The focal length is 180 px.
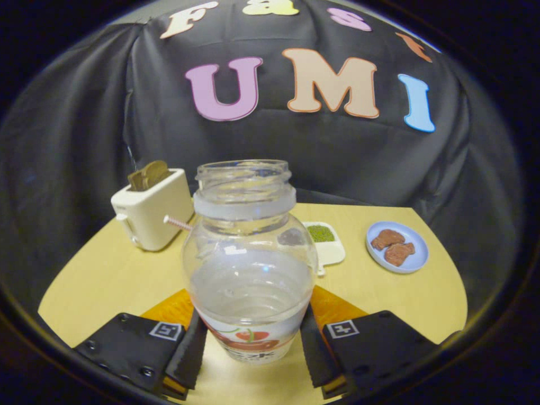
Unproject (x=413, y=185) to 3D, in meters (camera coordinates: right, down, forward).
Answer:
(0.601, -0.087, 0.592)

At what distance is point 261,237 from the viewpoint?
7.7cm

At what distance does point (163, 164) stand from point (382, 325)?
555mm

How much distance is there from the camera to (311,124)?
22.98 inches

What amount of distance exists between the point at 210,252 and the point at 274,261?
2.8 cm

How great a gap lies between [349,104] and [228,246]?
678 millimetres

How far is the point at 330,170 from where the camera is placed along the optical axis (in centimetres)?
67.1

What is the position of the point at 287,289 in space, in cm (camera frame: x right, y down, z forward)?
(0.8, 4.3, 7.2)

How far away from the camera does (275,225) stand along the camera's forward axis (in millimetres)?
79

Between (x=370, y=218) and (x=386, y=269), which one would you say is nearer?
(x=386, y=269)

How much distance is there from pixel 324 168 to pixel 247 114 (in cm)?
36.8

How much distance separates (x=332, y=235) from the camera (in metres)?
0.44

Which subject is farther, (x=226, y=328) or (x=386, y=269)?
(x=386, y=269)

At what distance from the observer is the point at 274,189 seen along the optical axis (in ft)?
0.25

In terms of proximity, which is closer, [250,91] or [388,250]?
[388,250]

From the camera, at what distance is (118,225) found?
0.48 meters

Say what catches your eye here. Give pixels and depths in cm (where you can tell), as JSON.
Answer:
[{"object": "clear plastic bottle", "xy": [248, 253]}, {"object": "cream toaster", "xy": [152, 216], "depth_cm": 35.7}, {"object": "blue plate", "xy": [413, 256]}, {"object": "striped straw", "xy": [178, 223], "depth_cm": 28.0}, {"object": "yellow table", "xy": [117, 275], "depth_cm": 29.1}, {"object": "orange coaster", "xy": [337, 309], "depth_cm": 8.9}]

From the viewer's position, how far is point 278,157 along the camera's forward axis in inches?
26.68
